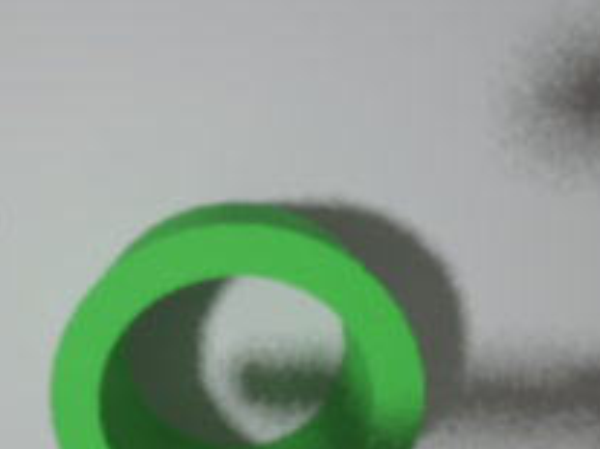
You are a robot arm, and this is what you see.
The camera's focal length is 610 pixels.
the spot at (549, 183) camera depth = 0.21 meters.
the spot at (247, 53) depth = 0.19 meters.
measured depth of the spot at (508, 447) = 0.22 meters.
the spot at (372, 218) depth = 0.21 meters.
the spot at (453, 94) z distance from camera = 0.20 meters.
